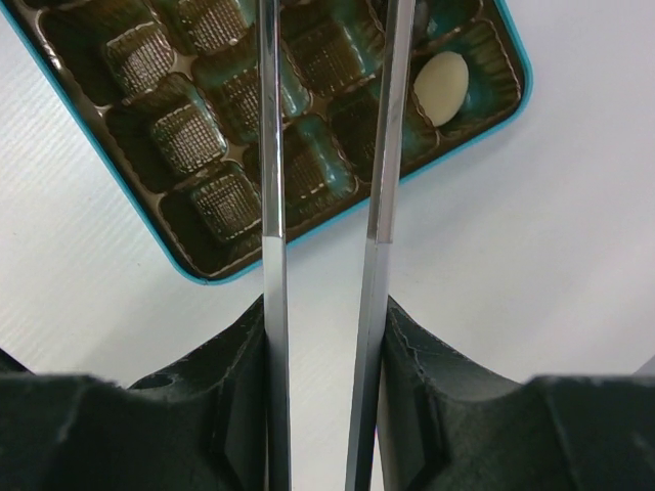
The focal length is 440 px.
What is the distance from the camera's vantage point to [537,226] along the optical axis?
27.2 centimetres

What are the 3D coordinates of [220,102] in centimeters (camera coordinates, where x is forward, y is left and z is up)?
(23.0, 5.6, 7.4)

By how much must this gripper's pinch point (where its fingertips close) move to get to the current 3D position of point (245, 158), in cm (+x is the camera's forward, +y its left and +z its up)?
(9.0, 4.4, 6.5)

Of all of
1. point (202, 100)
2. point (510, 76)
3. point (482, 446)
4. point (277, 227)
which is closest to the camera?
point (482, 446)

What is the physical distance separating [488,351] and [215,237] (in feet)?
0.62

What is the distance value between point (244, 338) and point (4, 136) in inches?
8.58

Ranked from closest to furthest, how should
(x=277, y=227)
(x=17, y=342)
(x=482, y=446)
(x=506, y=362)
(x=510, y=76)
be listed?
(x=482, y=446), (x=277, y=227), (x=510, y=76), (x=17, y=342), (x=506, y=362)

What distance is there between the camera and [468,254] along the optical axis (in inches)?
10.70

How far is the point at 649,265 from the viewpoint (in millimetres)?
286

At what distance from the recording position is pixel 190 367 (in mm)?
82

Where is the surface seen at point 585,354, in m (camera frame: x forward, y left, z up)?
(0.296, -0.175, -0.074)

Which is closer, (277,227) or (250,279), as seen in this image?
(277,227)

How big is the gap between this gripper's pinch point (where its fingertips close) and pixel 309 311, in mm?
122

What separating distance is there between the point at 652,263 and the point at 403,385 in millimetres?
281

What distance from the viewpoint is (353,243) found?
0.26m

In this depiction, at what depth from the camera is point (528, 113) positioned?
257 mm

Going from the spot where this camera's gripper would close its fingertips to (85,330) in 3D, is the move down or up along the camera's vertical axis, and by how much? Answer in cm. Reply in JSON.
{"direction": "down", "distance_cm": 3.3}

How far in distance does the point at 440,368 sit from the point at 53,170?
9.45 inches

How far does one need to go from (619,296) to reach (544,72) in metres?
0.15

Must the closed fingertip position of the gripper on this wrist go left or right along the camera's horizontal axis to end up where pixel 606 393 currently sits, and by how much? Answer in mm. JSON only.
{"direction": "right", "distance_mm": 22}

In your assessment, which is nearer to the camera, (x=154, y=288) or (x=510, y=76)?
(x=510, y=76)

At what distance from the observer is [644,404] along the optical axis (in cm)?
3.3

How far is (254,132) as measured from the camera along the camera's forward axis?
23.7cm

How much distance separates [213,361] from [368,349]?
3.7 cm

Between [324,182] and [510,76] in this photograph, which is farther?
[324,182]

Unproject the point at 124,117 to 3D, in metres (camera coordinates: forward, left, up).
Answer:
(0.196, 0.090, 0.057)

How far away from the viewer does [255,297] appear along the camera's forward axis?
0.26m
